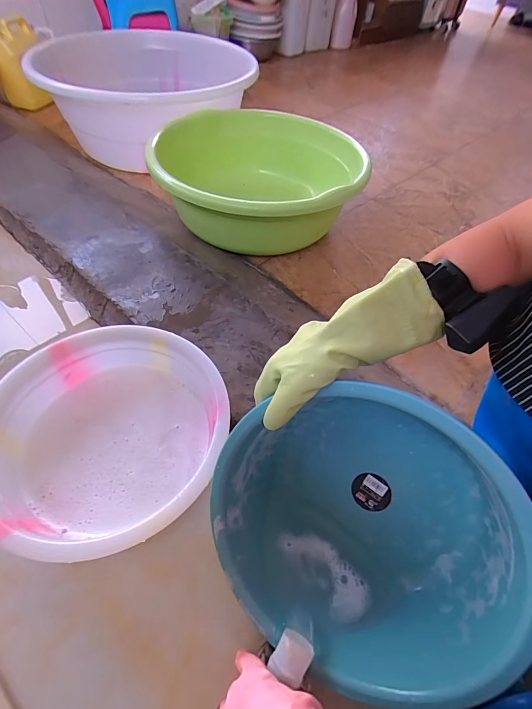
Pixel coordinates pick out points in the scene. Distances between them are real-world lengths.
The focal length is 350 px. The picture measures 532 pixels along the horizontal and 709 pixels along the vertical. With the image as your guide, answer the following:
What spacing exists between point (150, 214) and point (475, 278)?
37.91 inches

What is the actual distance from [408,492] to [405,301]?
268mm

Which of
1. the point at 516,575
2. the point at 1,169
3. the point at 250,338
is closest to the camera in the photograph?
the point at 516,575

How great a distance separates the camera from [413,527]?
46.5cm

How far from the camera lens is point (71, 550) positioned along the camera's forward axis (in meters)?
0.397

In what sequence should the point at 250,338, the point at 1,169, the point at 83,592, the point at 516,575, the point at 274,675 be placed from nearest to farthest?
the point at 516,575 → the point at 274,675 → the point at 83,592 → the point at 250,338 → the point at 1,169

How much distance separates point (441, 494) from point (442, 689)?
189 millimetres

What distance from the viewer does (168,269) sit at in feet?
2.747

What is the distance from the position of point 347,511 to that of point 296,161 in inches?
40.74

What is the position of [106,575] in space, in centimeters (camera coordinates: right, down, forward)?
(-22.0, 30.5, 48.4)

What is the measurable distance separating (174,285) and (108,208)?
1.418ft

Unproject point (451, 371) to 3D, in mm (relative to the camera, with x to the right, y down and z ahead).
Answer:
(413, 39, 783)

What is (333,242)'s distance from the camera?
1059 millimetres

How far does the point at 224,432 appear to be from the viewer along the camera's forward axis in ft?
1.599

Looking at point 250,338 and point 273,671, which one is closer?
point 273,671

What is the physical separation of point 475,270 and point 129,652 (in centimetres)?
60.1

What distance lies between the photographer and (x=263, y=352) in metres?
0.698

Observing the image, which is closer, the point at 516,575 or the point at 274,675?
the point at 516,575

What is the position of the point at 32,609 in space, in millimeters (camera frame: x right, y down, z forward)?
(-301, 329, 453)

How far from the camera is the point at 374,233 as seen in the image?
111.6 centimetres

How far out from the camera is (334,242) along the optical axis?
1.060 meters

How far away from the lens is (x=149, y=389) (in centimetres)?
61.5

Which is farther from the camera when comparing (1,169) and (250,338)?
(1,169)
